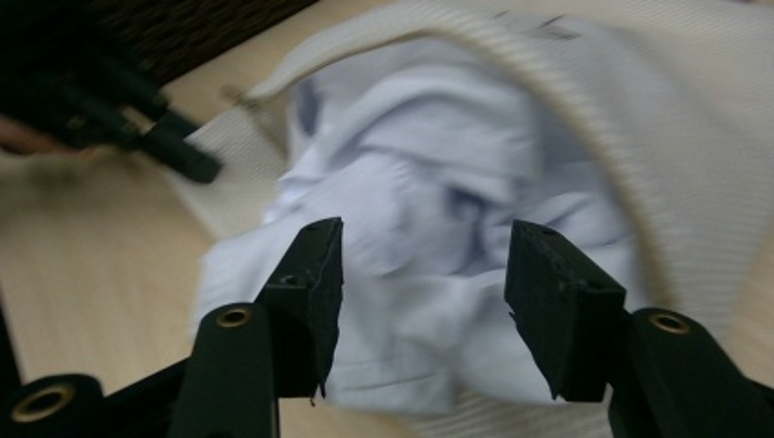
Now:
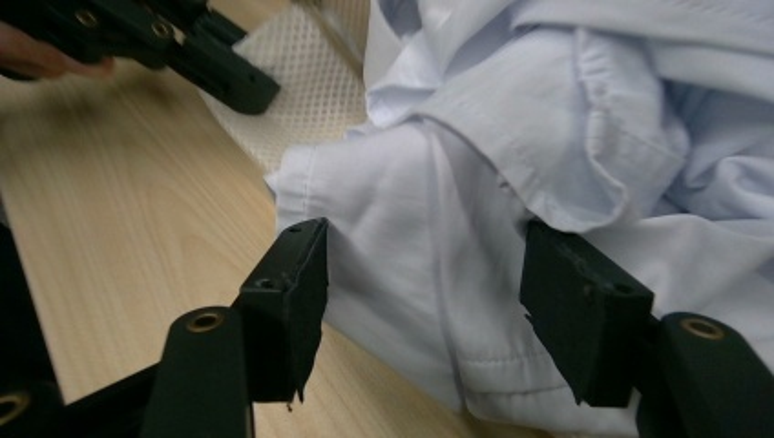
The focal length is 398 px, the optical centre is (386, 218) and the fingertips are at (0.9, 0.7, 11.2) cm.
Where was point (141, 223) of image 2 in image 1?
[109, 273]
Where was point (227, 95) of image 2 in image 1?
[183, 170]
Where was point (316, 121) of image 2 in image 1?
[252, 190]
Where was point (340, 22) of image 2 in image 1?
[272, 120]
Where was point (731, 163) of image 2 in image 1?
[493, 231]
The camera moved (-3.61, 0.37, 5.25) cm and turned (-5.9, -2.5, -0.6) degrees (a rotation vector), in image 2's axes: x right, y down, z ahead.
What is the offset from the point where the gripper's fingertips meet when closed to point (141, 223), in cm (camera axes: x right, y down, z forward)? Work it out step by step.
Match in image 1: (109, 273)
Lens distortion: small
Without the rotation = (109, 273) rotated by (5.9, 2.5, 0.6) degrees = (136, 228)
Shift in x = 136 - 141 = -5 px, too small to triangulate
Depth ≈ 18.7 cm
Right of the camera = (x - centre x) · depth / focal length = (141 - 386) · 18.7 / 398 = -11.5 cm
Down from the camera = (y - centre y) · depth / focal length = (223 - 218) · 18.7 / 398 = 0.2 cm
From the fingertips = (right, down, depth) - fingertips = (-11.5, 0.2, 18.7) - (0.9, 0.7, 11.2) = (-12.4, -0.5, 7.5) cm
Between the fingers? no
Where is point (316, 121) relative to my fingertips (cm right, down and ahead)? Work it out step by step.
Match in image 1: (252, 190)
Lens distortion: small
Without the rotation = (252, 190) rotated by (5.9, 2.5, 0.6) degrees = (270, 148)
Shift in x = 270 - 316 = -46 px
Pixels from centre = 270 - 386 = -116 px
Depth = (focal length · move right - pixels from centre · move ahead) / shift = (398 · (-3.61) - (-116) · 5.25) / (-46) = (-1436.78 - (-609)) / (-46) = -827.78 / (-46) = 18.0 cm
Right of the camera = (x - centre x) · depth / focal length = (316 - 386) · 18.0 / 398 = -3.2 cm
Down from the camera = (y - centre y) · depth / focal length = (121 - 218) · 18.0 / 398 = -4.4 cm
From the fingertips = (right, down, depth) - fingertips = (-3.2, -4.4, 18.0) - (0.9, 0.7, 11.2) = (-4.1, -5.1, 6.8) cm
Between the fingers? no
